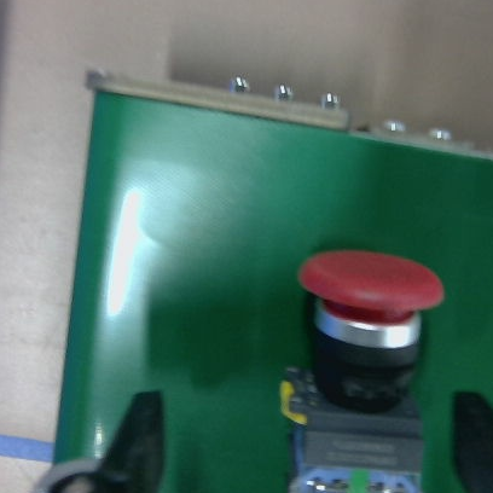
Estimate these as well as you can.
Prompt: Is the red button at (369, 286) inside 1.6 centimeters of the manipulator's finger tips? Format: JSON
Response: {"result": false}

